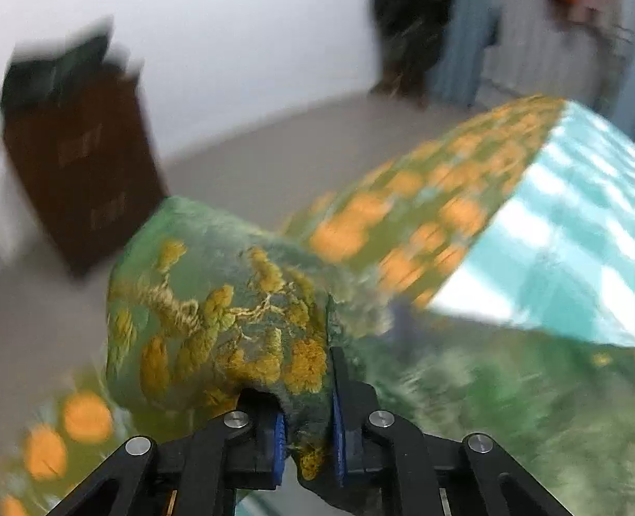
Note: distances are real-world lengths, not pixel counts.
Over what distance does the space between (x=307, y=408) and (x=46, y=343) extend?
102.0 cm

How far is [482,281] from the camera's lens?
0.26 m

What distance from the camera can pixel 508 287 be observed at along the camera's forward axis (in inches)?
10.21

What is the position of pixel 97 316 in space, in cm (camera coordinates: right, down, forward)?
(-63.3, 16.2, 76.0)

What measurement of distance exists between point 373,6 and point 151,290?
90.35 inches

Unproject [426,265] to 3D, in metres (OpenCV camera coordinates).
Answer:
(0.094, 0.006, 0.267)

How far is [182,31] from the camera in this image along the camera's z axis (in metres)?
1.06

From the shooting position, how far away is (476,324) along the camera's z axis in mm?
215

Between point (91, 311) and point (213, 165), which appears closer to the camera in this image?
point (91, 311)

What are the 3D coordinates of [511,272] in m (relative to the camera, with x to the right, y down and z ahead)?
(0.189, 0.011, 0.273)

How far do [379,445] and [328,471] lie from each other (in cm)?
2.9

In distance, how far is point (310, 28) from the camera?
150.1 centimetres

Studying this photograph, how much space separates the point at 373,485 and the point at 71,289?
1103mm

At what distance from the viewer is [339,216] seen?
0.29 m

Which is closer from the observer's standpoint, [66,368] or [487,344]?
[487,344]

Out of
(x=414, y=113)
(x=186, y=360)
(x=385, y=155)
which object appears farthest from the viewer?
(x=414, y=113)

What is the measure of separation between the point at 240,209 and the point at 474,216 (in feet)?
3.14

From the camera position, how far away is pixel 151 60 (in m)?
1.05

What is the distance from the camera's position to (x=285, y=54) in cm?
152.1

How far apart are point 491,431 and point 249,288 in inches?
6.58

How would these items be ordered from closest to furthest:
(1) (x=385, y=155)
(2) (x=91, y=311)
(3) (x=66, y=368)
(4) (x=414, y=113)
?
(3) (x=66, y=368) → (2) (x=91, y=311) → (1) (x=385, y=155) → (4) (x=414, y=113)

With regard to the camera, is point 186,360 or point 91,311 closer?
point 186,360

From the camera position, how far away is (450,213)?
31.6cm
